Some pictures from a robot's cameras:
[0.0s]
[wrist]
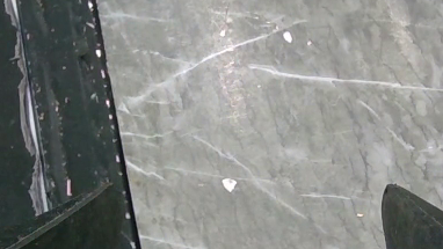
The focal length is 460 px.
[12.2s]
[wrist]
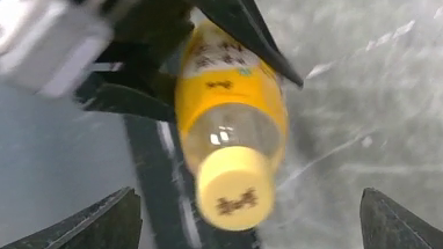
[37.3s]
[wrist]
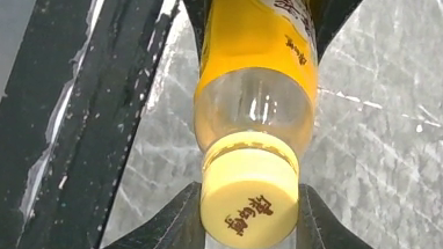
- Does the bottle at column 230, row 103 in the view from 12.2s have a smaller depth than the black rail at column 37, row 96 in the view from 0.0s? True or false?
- true
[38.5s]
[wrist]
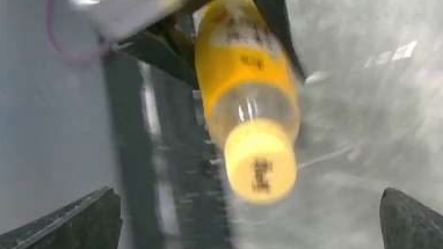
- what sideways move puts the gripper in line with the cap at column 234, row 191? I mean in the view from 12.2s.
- 0.006 m left
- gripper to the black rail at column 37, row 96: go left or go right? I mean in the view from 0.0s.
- left
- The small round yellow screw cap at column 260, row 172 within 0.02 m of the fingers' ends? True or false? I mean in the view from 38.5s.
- false
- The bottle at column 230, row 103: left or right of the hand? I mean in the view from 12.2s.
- left
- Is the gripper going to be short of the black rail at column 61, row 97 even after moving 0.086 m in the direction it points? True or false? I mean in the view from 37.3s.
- true
